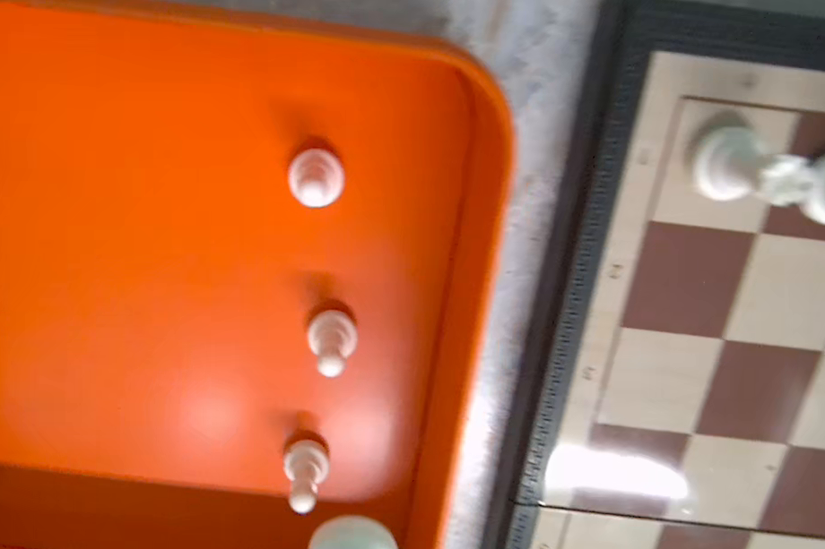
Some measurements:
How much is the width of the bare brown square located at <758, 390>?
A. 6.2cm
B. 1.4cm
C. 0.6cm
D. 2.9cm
D
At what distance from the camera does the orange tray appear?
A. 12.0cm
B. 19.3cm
B
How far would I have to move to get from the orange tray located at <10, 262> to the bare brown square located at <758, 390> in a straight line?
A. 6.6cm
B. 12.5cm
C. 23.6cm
C
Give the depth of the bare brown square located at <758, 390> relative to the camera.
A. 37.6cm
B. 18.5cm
B
